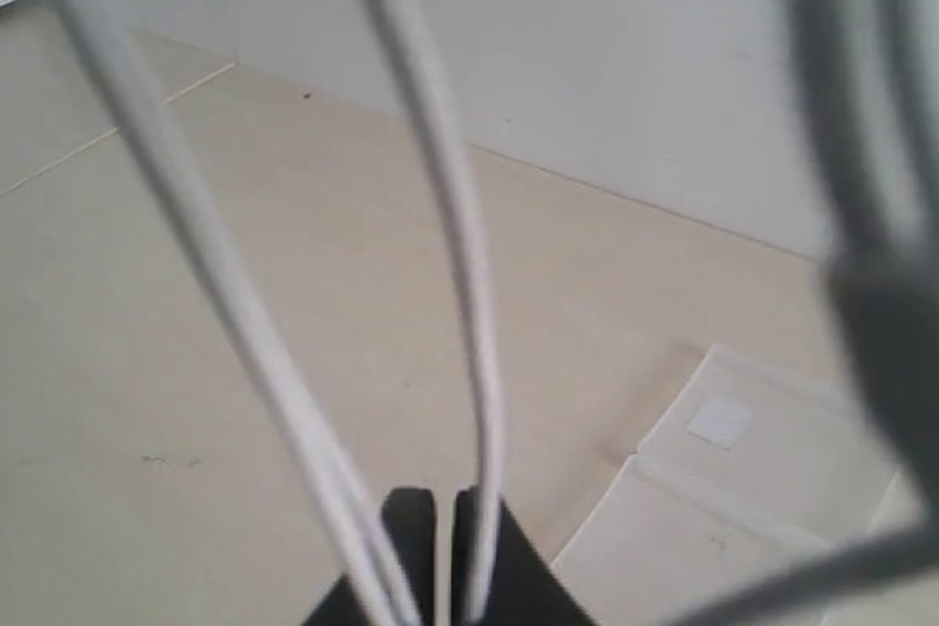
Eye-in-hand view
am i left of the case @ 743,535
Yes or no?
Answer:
Yes.
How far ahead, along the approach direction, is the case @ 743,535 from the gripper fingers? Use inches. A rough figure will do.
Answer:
9in.
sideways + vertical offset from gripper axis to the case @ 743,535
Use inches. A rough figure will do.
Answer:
6in right; 6in down.
